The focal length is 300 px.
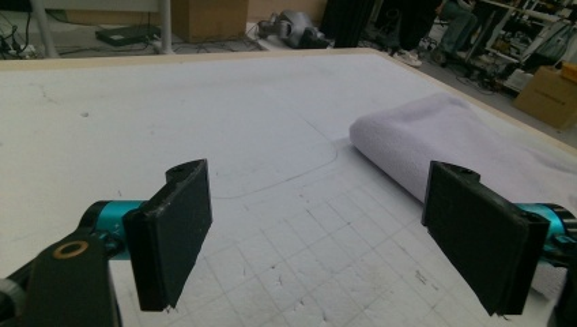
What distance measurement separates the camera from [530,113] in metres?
2.572

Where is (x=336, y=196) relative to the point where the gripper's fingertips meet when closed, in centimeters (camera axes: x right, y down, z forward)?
(2.8, 1.9, 11.9)

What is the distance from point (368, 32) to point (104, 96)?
12.256ft

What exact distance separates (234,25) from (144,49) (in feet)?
2.480

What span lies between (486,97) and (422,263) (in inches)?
124.88

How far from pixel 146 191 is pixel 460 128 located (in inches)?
12.02

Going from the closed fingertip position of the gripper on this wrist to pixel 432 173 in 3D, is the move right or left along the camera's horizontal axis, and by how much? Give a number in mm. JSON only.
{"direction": "right", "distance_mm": 37}

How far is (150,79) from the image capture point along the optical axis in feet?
1.035

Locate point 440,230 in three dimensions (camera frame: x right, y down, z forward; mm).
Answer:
(46, 21, 90)

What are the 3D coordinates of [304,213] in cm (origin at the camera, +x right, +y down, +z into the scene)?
(1.1, 3.6, 21.2)

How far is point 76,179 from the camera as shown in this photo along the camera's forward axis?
0.191 m

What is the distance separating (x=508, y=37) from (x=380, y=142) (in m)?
4.142

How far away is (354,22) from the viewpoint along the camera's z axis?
136.2cm

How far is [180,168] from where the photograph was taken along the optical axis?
0.094m

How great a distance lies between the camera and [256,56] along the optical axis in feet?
1.464

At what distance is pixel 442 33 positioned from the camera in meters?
3.268

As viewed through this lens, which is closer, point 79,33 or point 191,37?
point 79,33

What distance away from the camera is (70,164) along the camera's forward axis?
200 millimetres

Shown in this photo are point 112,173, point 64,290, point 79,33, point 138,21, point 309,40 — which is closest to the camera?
point 64,290

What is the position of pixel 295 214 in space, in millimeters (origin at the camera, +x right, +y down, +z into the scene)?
(5, 36, 208)

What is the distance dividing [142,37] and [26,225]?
2129mm

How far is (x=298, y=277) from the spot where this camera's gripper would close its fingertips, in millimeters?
82

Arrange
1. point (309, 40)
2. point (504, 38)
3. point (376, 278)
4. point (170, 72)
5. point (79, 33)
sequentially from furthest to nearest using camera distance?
point (504, 38) > point (309, 40) > point (79, 33) > point (170, 72) > point (376, 278)

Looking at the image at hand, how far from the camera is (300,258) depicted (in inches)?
7.14

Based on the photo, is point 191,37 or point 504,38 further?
point 504,38

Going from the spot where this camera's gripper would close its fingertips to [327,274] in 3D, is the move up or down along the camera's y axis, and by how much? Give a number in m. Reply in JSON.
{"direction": "down", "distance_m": 0.059}
